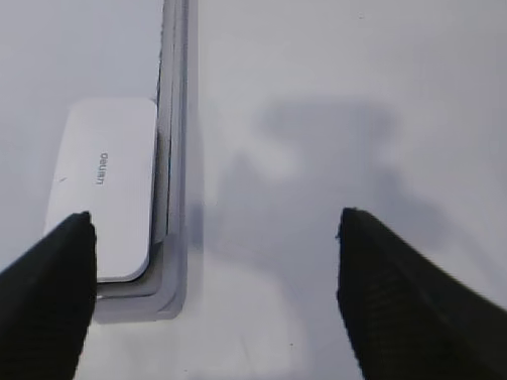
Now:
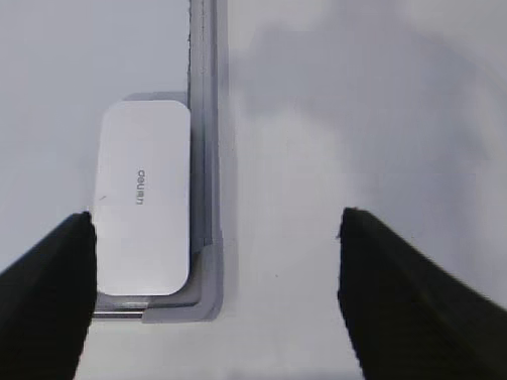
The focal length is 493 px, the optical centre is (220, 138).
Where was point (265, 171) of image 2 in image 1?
[232, 172]
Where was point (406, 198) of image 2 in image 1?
[373, 196]
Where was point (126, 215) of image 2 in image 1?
[85, 194]
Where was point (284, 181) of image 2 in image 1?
[251, 182]
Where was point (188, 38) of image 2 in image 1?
[159, 55]
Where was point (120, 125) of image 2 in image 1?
[86, 116]
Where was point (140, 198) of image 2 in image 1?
[100, 178]
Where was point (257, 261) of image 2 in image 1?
[222, 258]
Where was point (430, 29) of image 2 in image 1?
[386, 54]
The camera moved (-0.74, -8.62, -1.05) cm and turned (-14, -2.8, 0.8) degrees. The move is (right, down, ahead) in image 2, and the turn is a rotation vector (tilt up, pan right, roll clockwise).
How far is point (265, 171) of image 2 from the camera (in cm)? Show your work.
In image 1: (232, 172)
Lens distortion: small
Corrected for the turn = (232, 172) rotated by (14, 2.8, -0.8) degrees = (256, 50)
Shift in y = 50 − 171 = -121 px
Pixels from centre = 50 − 138 = -88 px
Depth = (focal length × move down − pixels from centre × move ahead) ÷ shift = (493 × (-8.62) − (-88) × (-1.05)) ÷ (-121) = (-4249.66 − 92.4) ÷ (-121) = -4342.06 ÷ (-121) = 35.9 cm
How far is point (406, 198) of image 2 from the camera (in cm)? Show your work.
In image 1: (373, 196)
Lens distortion: small
Corrected for the turn = (373, 196) rotated by (14, 2.8, -0.8) degrees = (400, 73)
Shift in y = 73 − 198 = -125 px
Pixels from centre = 73 − 138 = -65 px
Depth = (focal length × move down − pixels from centre × move ahead) ÷ shift = (493 × (-8.62) − (-65) × (-1.05)) ÷ (-125) = (-4249.66 − 68.25) ÷ (-125) = -4317.91 ÷ (-125) = 34.5 cm
